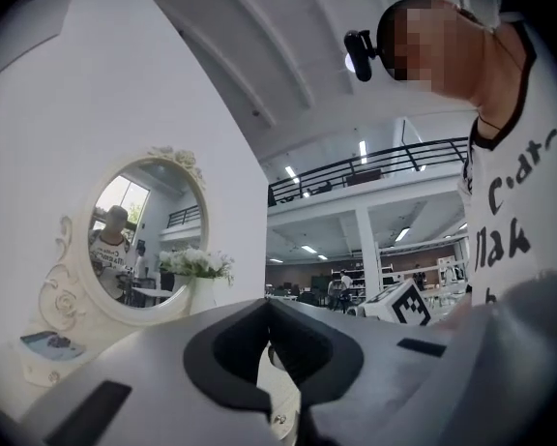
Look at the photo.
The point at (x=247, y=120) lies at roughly one hundred thirty-nine inches from the camera.
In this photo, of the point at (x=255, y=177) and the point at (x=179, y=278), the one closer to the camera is the point at (x=179, y=278).
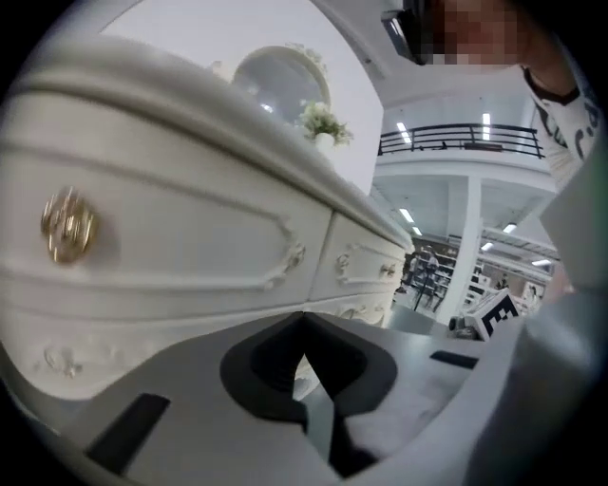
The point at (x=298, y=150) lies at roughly four inches from the camera.
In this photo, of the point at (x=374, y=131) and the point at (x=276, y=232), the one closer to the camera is the point at (x=276, y=232).
